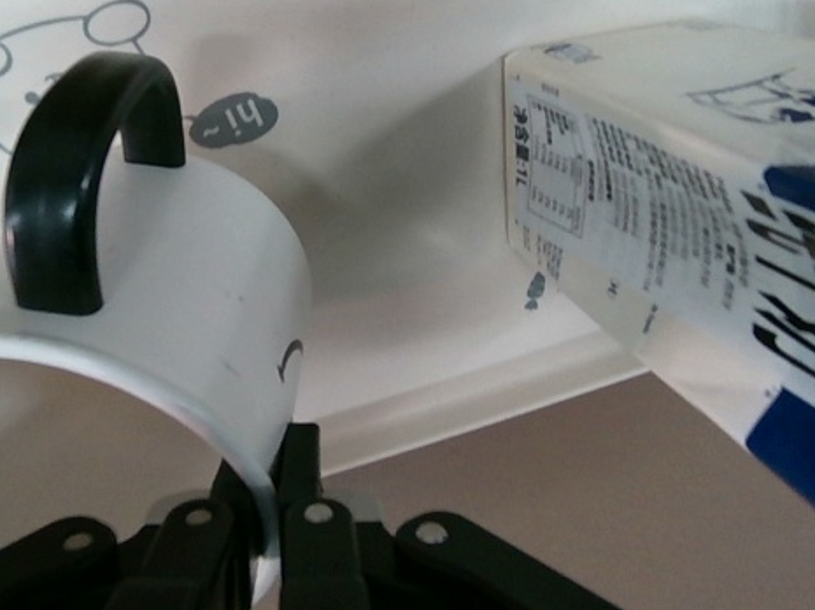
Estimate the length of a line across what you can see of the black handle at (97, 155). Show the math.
True span ≈ 5.0 cm
Opposite edges: (16, 298), (153, 57)
Apparent span = √((153 - 16)² + (298 - 57)²) = 277 px
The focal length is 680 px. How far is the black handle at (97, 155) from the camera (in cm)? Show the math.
Depth = focal length · true span / apparent span = 680 · 5.0 / 277 = 12.3 cm
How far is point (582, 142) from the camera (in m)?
0.19
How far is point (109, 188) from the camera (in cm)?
14.8
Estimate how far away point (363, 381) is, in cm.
26.1
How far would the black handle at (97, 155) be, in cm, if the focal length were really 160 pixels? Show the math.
Depth = focal length · true span / apparent span = 160 · 5.0 / 277 = 2.9 cm
